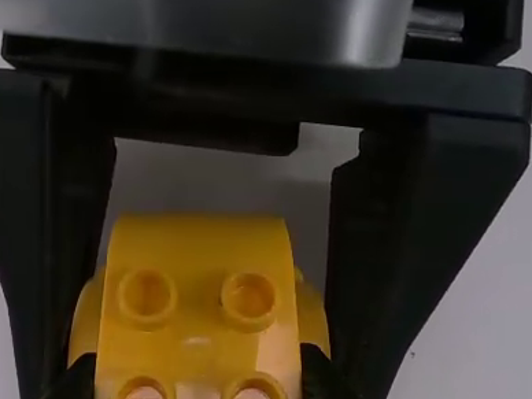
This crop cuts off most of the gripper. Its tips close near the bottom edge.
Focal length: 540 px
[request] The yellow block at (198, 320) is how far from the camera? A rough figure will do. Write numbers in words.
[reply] nine centimetres
